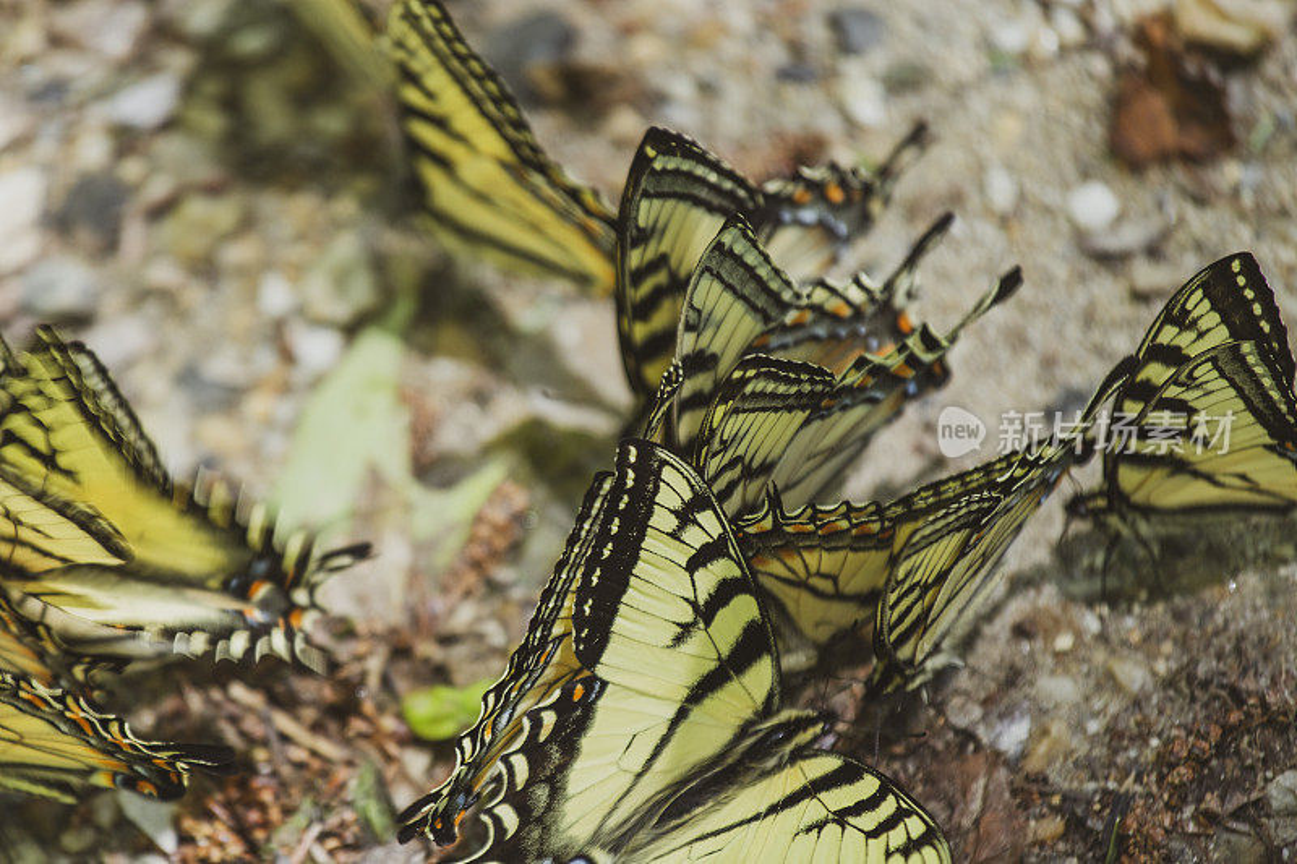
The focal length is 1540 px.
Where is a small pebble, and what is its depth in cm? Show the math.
Position in the image: (341, 284)
Edges: (326, 323), (357, 239)
Span in pixels = sqrt((357 - 326)**2 + (323 - 239)**2) = 90 px
Real span ~ 1.4 cm
Distance from the camera = focal length * real span / span in pixels = 1540 * 1.4 / 90 = 24.0 cm
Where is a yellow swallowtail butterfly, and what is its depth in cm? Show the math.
Position in the image: (699, 211)
Edges: (618, 279), (923, 143)
Span in pixels = sqrt((923 - 618)**2 + (279 - 143)**2) = 334 px
Real span ~ 4.4 cm
Distance from the camera = focal length * real span / span in pixels = 1540 * 4.4 / 334 = 20.3 cm
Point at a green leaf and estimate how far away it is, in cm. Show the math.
Position in the image: (349, 430)
Edges: (303, 524), (409, 302)
Span in pixels = sqrt((409 - 303)**2 + (524 - 302)**2) = 246 px
Real span ~ 3.6 cm
Distance from the camera = focal length * real span / span in pixels = 1540 * 3.6 / 246 = 22.5 cm
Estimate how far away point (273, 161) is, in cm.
25.3
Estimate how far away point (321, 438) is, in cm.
22.8
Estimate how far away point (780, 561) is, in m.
0.189
